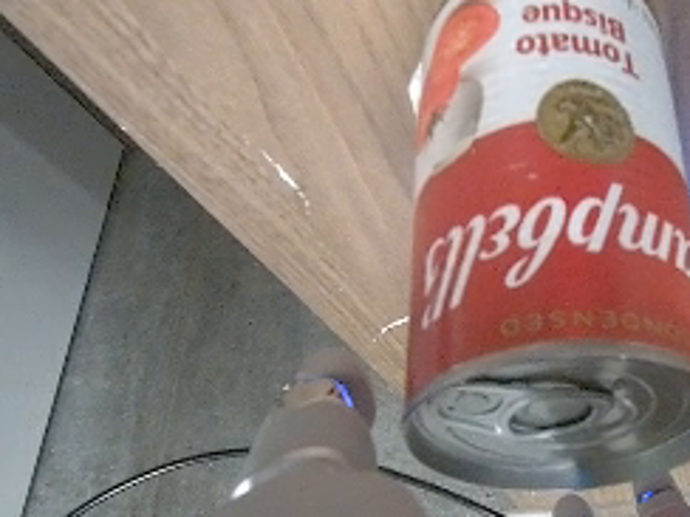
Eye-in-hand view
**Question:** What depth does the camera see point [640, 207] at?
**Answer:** 10.8 cm

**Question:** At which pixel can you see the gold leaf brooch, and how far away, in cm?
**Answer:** Not found

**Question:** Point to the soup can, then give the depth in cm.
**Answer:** [561, 218], 10.7 cm

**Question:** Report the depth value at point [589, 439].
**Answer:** 12.4 cm

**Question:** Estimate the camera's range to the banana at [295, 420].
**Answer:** Not found

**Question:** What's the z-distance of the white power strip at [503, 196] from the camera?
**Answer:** No white power strip visible

